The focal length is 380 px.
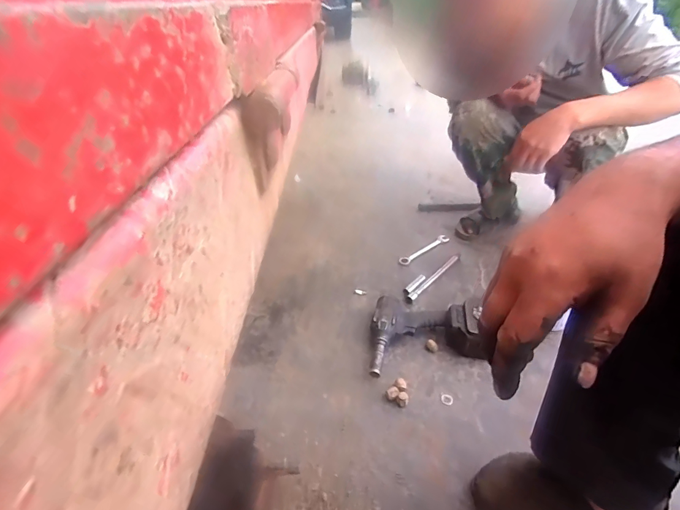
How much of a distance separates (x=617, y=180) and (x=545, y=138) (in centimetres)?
60.3

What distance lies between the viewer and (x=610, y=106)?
740 mm

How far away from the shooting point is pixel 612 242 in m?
0.230

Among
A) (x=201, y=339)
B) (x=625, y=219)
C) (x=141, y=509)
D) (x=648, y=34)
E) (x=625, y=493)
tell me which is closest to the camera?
(x=141, y=509)

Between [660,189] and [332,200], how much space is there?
1120 millimetres

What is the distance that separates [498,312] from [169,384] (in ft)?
0.794

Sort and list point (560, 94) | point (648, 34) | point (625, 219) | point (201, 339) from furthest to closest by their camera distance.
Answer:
point (560, 94) > point (648, 34) > point (625, 219) > point (201, 339)

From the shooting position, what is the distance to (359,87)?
2403 millimetres

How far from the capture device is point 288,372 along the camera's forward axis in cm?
77.1

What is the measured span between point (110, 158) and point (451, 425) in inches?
28.08

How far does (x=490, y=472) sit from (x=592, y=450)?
0.506 feet

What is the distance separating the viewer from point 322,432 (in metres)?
0.676

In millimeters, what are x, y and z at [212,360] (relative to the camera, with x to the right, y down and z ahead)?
(-32, 27, 97)

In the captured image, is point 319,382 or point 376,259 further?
point 376,259

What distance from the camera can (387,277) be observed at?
3.309 ft

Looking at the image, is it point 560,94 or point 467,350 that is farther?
point 560,94

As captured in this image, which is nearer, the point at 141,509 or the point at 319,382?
the point at 141,509

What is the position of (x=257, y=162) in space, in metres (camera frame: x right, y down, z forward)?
(-0.033, -0.037, 0.152)

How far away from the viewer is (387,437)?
0.656 metres

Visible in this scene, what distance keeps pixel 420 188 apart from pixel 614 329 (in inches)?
46.70

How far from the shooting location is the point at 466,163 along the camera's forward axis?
3.210 ft

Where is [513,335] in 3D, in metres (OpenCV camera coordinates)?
(0.114, 0.053, 0.249)

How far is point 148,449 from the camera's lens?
2.64 inches
